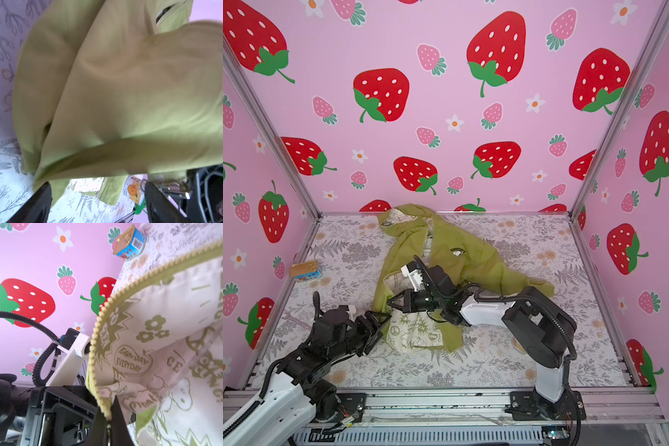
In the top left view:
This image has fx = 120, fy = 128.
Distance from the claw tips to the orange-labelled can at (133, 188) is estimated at 38 cm.
